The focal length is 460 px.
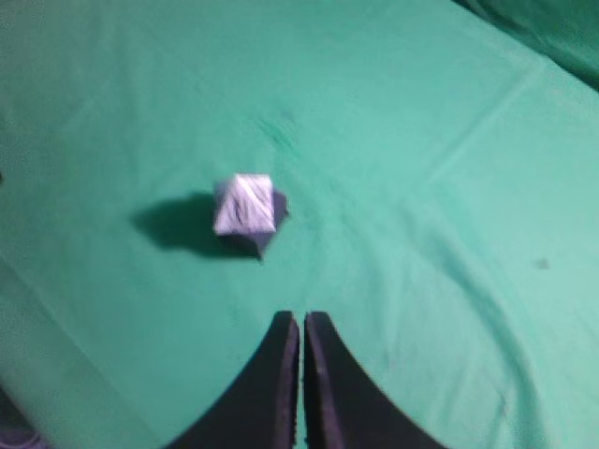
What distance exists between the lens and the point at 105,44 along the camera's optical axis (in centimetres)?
64.7

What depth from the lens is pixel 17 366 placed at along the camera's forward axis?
0.45 m

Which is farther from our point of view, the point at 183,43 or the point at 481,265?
the point at 183,43

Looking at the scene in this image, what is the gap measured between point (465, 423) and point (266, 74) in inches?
18.92

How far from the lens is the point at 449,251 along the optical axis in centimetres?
52.4

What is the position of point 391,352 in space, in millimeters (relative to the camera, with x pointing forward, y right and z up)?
(470, 92, -148)

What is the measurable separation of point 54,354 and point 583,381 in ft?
1.74

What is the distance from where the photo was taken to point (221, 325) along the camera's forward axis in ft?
1.56

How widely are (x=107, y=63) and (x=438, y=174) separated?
0.47m

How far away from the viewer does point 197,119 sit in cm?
59.6

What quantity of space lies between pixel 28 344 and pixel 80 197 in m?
0.17

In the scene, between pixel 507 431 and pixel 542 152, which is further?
pixel 542 152

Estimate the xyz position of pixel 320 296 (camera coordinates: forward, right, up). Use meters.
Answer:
(0.494, 0.020, -0.095)

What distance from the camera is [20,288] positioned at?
0.49 meters

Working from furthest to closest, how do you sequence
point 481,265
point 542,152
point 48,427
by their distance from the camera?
1. point 542,152
2. point 481,265
3. point 48,427

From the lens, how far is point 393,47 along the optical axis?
661mm

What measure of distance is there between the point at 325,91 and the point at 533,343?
392 mm

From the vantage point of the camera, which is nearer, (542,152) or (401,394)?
(401,394)

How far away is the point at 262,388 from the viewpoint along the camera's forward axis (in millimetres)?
79

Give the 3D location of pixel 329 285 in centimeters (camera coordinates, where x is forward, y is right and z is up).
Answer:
(49.9, 3.1, -8.5)

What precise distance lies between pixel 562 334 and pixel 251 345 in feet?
1.07

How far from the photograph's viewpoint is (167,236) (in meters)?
0.52

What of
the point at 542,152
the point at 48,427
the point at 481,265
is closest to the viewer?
the point at 48,427
